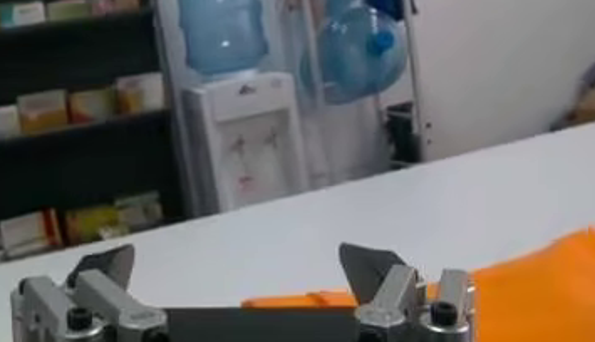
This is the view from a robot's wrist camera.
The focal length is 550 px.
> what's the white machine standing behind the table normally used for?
dispensing drinking water
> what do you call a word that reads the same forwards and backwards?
It's called a palindrome.
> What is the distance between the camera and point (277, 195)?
1.76m
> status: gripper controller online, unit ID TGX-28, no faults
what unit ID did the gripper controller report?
TGX-28
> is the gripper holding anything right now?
no, nothing between the fingers
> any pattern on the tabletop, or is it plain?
The tabletop is plain white with no visible pattern.
